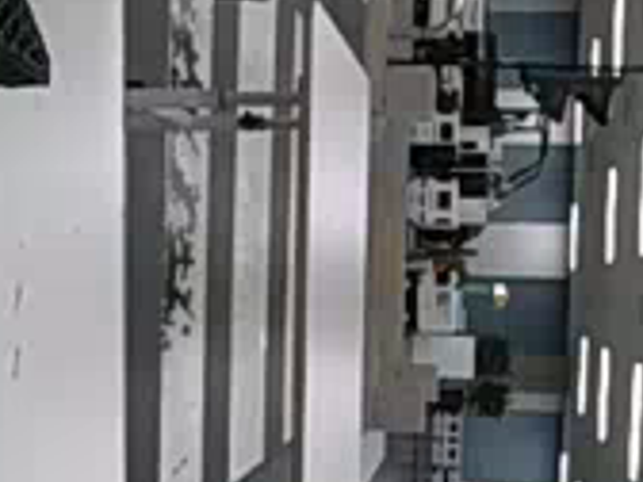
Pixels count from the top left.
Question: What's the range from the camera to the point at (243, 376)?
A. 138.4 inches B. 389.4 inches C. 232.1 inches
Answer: A

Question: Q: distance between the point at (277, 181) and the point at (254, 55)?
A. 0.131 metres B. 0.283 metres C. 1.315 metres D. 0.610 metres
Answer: D

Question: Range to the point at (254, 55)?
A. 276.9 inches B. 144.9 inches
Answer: B

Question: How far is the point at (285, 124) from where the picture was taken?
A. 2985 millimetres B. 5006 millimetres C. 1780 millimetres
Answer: C

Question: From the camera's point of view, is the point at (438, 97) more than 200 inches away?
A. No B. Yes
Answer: B

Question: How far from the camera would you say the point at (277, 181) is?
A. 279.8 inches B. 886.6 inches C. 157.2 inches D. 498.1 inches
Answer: C

